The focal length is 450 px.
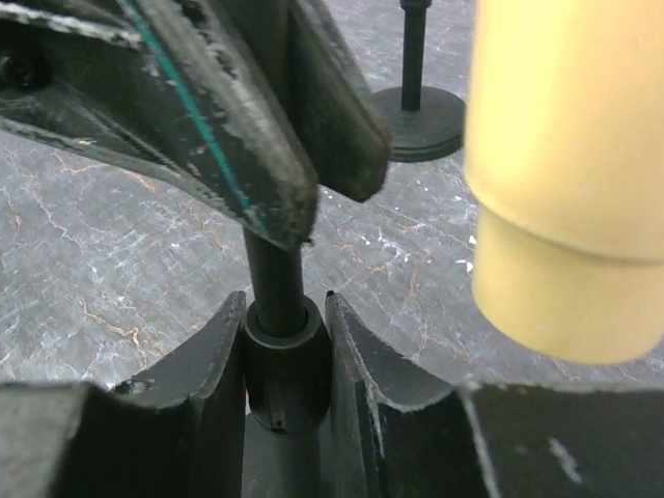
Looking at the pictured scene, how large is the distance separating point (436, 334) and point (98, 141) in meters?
0.24

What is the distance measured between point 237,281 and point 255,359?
217 millimetres

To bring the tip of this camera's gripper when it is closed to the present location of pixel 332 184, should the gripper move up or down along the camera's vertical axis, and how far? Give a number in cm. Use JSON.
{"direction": "up", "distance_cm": 2.9}

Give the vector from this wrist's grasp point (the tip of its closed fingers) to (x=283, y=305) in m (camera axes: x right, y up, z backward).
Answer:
(0.004, 0.005, 0.049)

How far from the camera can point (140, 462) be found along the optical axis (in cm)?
4.4

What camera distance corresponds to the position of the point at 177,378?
76mm

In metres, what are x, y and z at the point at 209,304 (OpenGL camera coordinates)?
(-0.086, -0.039, -0.307)

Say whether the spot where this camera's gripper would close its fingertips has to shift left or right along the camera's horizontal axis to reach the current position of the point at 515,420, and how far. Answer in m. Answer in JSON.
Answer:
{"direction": "right", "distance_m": 0.028}

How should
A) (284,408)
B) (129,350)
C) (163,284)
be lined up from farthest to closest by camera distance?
(163,284)
(129,350)
(284,408)

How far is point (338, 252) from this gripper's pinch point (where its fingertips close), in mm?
183

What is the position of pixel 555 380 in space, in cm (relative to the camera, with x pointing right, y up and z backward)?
(12.2, -7.2, -25.6)

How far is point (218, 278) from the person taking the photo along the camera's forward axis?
322 millimetres

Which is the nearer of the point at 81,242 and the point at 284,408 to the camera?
the point at 284,408

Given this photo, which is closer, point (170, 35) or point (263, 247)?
point (170, 35)

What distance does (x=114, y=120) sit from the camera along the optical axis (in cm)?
8.2

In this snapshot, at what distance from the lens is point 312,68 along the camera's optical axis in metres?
0.07

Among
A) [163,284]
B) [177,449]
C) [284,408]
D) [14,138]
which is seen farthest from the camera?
[14,138]

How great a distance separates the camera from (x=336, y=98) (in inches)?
2.70

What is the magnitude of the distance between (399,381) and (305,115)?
0.05 m

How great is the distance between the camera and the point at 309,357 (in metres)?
0.11

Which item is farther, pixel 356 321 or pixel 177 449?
pixel 356 321

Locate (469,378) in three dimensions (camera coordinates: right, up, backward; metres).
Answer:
(0.077, -0.073, -0.259)

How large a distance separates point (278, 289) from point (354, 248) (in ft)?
0.78

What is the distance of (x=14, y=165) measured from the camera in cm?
44.8

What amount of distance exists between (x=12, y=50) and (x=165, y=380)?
0.07 meters

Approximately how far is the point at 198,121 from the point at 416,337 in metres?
0.24

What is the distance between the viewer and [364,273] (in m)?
0.32
